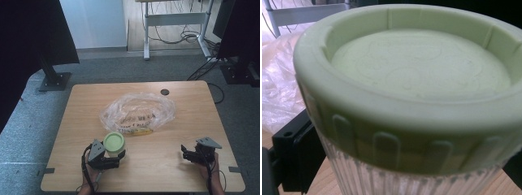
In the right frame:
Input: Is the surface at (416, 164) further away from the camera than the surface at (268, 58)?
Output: no
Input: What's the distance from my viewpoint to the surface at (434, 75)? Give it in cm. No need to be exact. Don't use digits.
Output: seven centimetres
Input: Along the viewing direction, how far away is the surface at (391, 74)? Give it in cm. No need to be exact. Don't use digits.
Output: seven centimetres
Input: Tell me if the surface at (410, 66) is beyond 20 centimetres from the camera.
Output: no
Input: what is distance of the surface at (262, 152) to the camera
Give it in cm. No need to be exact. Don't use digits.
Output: six centimetres
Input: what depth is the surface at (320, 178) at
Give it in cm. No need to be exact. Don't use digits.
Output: eighteen centimetres
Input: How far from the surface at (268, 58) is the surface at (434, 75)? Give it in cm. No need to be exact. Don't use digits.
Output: twenty-nine centimetres
